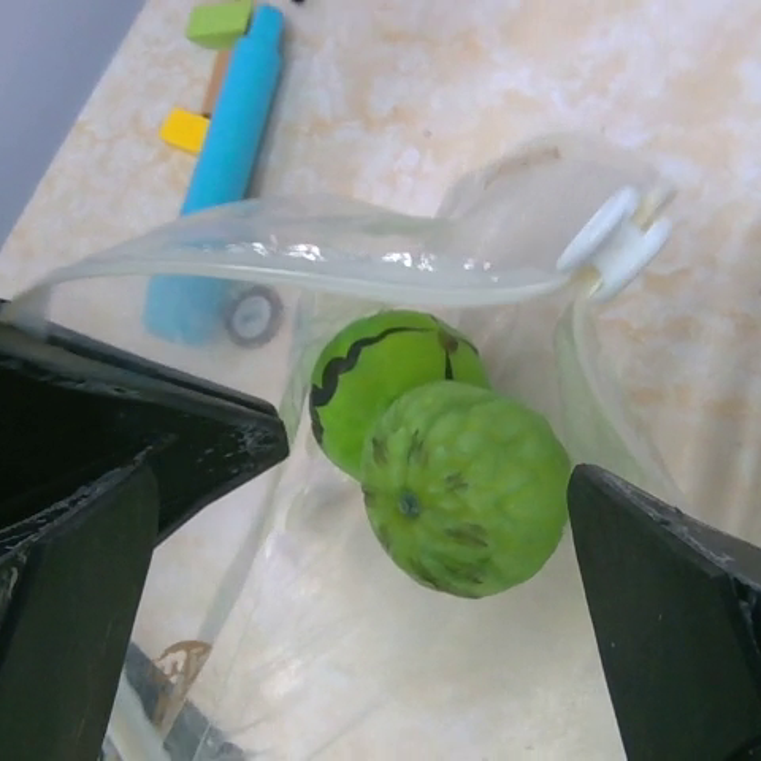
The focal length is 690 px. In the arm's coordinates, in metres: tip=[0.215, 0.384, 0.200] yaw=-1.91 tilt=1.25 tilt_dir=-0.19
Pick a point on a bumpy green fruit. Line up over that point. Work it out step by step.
Bumpy green fruit: pixel (471, 490)
Spot straight below the gripper: (478, 530)
Error right in the image: about 0.000 m
Error up in the image: about 0.012 m
Image right, in the arm's axes = (cos(yaw), sin(yaw)) = (cos(-1.91), sin(-1.91)) = (-0.333, -0.943)
Image up, in the arm's axes = (-sin(yaw), cos(yaw)) = (0.943, -0.333)
Move = error right * image right + error up * image up = 0.000 * (-0.333, -0.943) + 0.012 * (0.943, -0.333) = (0.011, -0.004) m
New position = tip + move = (0.215, 0.384) + (0.011, -0.004) = (0.226, 0.380) m
Distance to move = sqrt(0.011^2 + (-0.004)^2) = 0.012 m
Lined up to begin with (within 0.02 m)? 0.012 < 0.02, so yes
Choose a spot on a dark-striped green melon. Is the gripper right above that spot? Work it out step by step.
Dark-striped green melon: pixel (381, 370)
Spot straight below the gripper: (478, 530)
Error right in the image: about -0.041 m
Error up in the image: about 0.067 m
Image right, in the arm's axes = (cos(yaw), sin(yaw)) = (cos(-1.91), sin(-1.91)) = (-0.333, -0.943)
Image up, in the arm's axes = (-sin(yaw), cos(yaw)) = (0.943, -0.333)
Move = error right * image right + error up * image up = -0.041 * (-0.333, -0.943) + 0.067 * (0.943, -0.333) = (0.077, 0.016) m
New position = tip + move = (0.215, 0.384) + (0.077, 0.016) = (0.292, 0.400) m
Distance to move = sqrt(0.077^2 + 0.016^2) = 0.079 m
Lined up (within 0.02 m)? 0.079 >= 0.02, so no
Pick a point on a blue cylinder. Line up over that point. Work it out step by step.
Blue cylinder: pixel (222, 143)
Spot straight below the gripper: (478, 530)
Error right in the image: about -0.167 m
Error up in the image: about 0.252 m
Image right, in the arm's axes = (cos(yaw), sin(yaw)) = (cos(-1.91), sin(-1.91)) = (-0.333, -0.943)
Image up, in the arm's axes = (-sin(yaw), cos(yaw)) = (0.943, -0.333)
Move = error right * image right + error up * image up = -0.167 * (-0.333, -0.943) + 0.252 * (0.943, -0.333) = (0.293, 0.074) m
New position = tip + move = (0.215, 0.384) + (0.293, 0.074) = (0.508, 0.458) m
Distance to move = sqrt(0.293^2 + 0.074^2) = 0.302 m
Lined up to begin with (within 0.02 m)? 0.302 >= 0.02, so no
